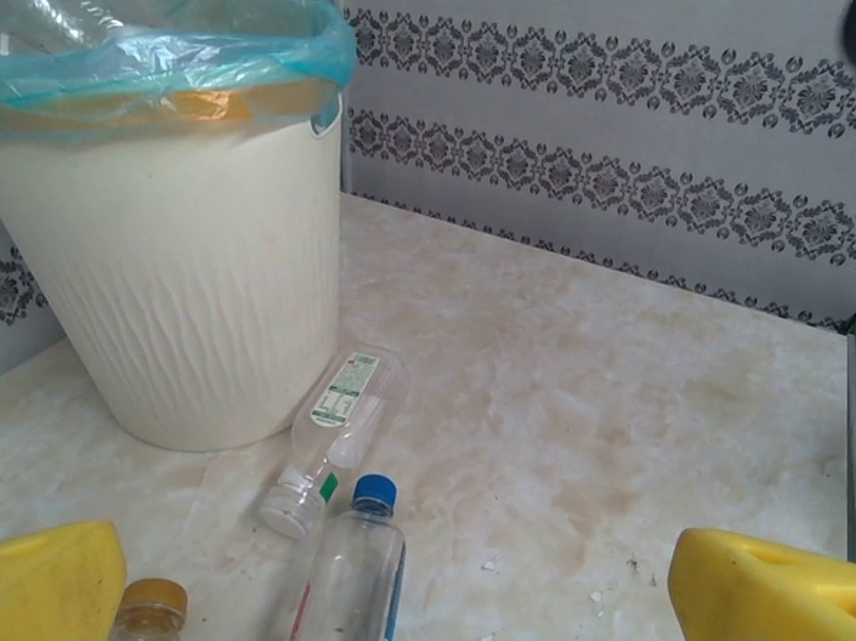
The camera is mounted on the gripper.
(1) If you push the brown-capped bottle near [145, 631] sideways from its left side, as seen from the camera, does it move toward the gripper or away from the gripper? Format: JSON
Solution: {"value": "toward the gripper"}
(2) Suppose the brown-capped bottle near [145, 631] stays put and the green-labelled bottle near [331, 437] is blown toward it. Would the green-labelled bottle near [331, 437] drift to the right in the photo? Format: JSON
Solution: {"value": "no"}
